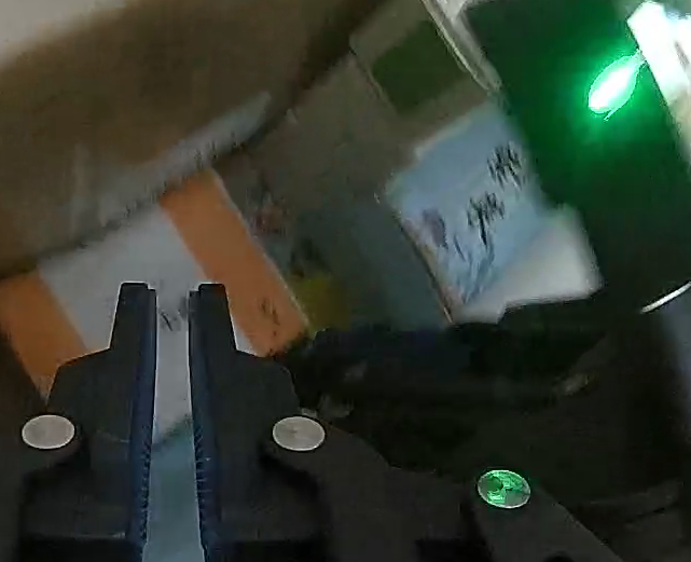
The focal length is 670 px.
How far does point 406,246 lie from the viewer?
0.891ft

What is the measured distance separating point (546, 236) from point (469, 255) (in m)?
0.052

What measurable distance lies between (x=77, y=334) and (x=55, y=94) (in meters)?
0.136

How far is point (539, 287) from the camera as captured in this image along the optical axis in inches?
12.05

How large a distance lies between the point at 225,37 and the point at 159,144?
5.3 centimetres

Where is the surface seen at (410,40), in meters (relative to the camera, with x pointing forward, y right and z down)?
(0.218, 0.024, -0.081)

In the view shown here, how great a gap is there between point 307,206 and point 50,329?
123 millimetres

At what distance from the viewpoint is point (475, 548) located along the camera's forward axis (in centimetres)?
7.5

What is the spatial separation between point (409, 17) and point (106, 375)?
0.166 metres

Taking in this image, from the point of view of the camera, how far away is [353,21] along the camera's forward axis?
238mm

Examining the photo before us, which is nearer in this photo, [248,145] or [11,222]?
[11,222]

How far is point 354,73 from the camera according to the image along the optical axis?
241mm

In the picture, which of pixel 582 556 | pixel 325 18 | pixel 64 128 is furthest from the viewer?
pixel 325 18

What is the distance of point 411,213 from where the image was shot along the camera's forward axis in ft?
0.873

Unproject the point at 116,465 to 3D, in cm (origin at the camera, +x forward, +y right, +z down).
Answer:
(7.9, -2.8, 2.4)

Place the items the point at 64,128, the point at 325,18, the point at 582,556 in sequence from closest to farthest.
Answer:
the point at 582,556 < the point at 64,128 < the point at 325,18

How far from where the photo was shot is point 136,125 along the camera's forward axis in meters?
0.185

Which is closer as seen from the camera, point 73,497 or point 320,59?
point 73,497

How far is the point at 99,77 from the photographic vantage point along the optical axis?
143 millimetres

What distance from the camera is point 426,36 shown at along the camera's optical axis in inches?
8.37

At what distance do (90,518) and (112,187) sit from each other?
0.169 meters

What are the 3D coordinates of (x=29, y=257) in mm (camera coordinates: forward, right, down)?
(227, -116, -6)

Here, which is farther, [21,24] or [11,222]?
[21,24]
